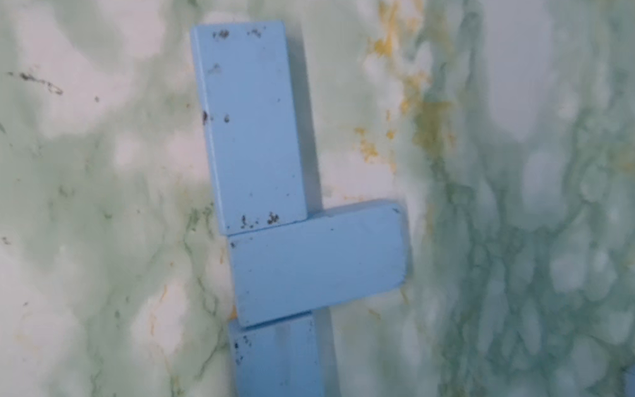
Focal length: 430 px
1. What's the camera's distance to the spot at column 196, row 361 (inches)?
Roughly 5.7 inches from the viewpoint.
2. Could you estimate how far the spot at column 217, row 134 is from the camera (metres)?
I'd say 0.127 metres.
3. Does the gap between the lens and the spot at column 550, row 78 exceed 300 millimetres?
no
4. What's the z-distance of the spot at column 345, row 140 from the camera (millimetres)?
That's 156 millimetres.
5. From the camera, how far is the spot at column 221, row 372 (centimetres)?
14.9 centimetres, roughly.
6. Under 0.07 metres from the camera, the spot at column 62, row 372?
no
